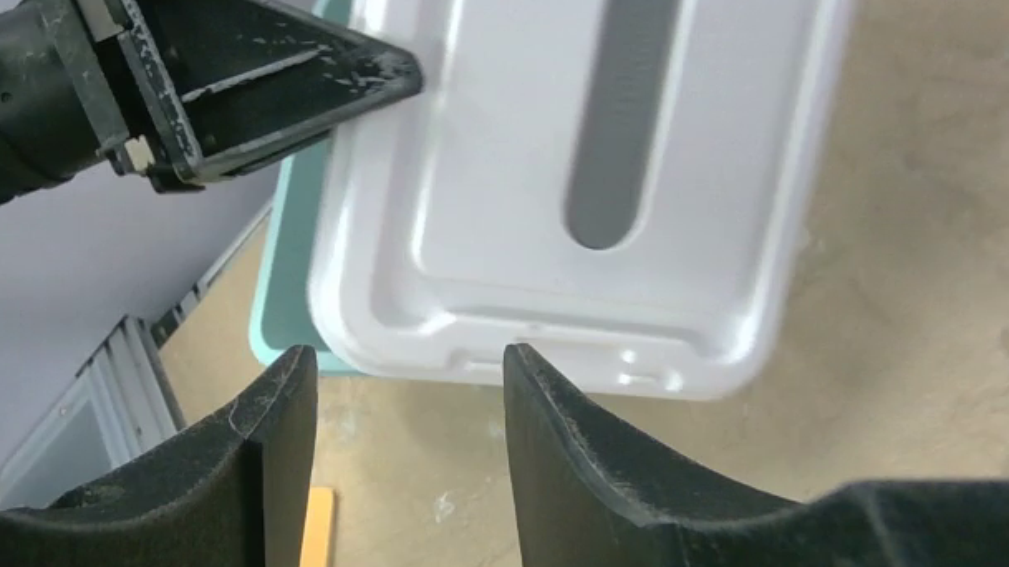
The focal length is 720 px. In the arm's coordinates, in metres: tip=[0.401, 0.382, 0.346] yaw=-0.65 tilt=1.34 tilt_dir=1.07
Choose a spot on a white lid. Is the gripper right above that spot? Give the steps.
White lid: pixel (617, 5)
Where the gripper would land: (737, 499)
Offset right in the image ≈ 0.030 m, after correcting for the viewing angle (in raw pixels, the point is left of the landing spot)
Offset up in the image ≈ 0.152 m
Image right, in the arm's axes = (cos(yaw), sin(yaw)) = (cos(-0.65), sin(-0.65)) = (0.796, -0.605)
Image up, in the arm's axes = (-sin(yaw), cos(yaw)) = (0.605, 0.796)
Move = offset right · image right + offset up · image up = 0.030 · (0.796, -0.605) + 0.152 · (0.605, 0.796) = (0.116, 0.103) m
Goal = tip + move = (0.401, 0.382) + (0.116, 0.103) = (0.517, 0.485) m
Length of the move = √(0.116² + 0.103²) = 0.155 m
Lined up (within 0.02 m)? 0.155 ≥ 0.02, so no
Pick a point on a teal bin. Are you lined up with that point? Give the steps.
Teal bin: pixel (279, 327)
Where the gripper would land: (737, 499)
Offset right in the image ≈ -0.227 m
Offset up in the image ≈ 0.107 m
Image right, in the arm's axes = (cos(yaw), sin(yaw)) = (cos(-0.65), sin(-0.65)) = (0.796, -0.605)
Image up, in the arm's axes = (-sin(yaw), cos(yaw)) = (0.605, 0.796)
Move = offset right · image right + offset up · image up = -0.227 · (0.796, -0.605) + 0.107 · (0.605, 0.796) = (-0.116, 0.223) m
Goal = tip + move = (0.401, 0.382) + (-0.116, 0.223) = (0.285, 0.605) m
Length of the move = √((-0.116)² + 0.223²) = 0.251 m
Lined up (within 0.02 m)? 0.251 ≥ 0.02, so no
